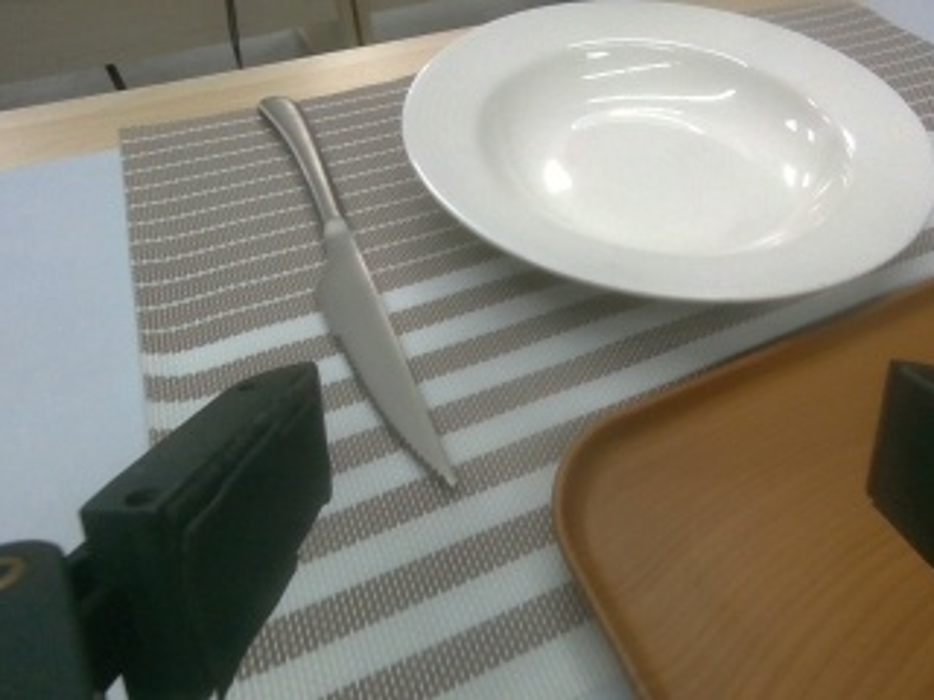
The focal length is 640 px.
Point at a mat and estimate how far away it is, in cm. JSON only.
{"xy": [255, 220], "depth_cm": 25.8}
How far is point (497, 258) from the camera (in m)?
0.249
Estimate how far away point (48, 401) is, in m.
0.198
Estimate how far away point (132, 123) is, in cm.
33.8
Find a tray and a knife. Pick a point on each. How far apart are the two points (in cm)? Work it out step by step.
Tray: pixel (821, 581), depth ≈ 17.0 cm
Knife: pixel (357, 313), depth ≈ 22.4 cm
Offset across the image ≈ 15.9 cm
Depth offset = 22.4 - 17.0 = 5.4 cm
Straight-line distance = sqrt(offset across the image^2 + depth offset^2) = sqrt(15.9^2 + 5.4^2) = 16.8 cm
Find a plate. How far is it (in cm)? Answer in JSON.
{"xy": [669, 138], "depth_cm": 29.3}
